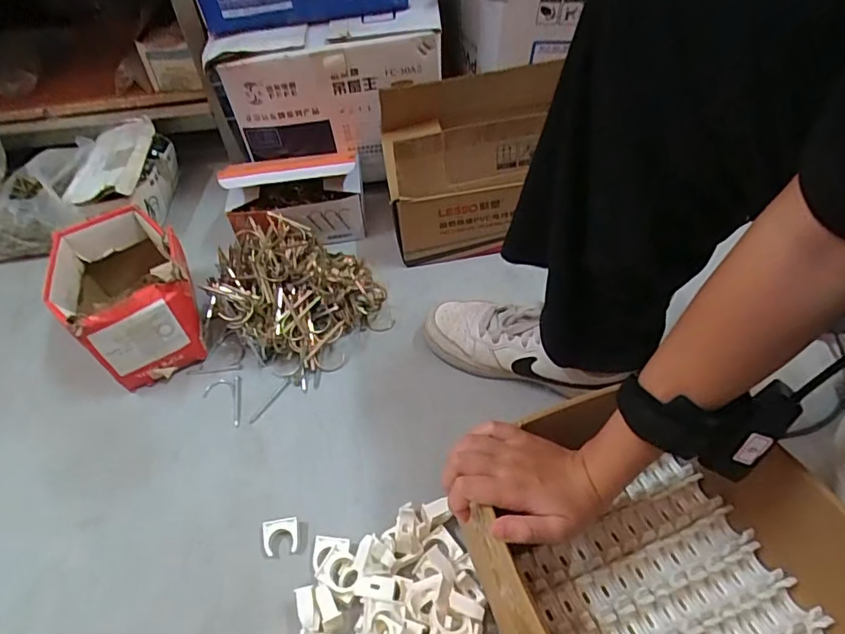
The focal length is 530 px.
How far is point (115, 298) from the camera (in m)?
0.592
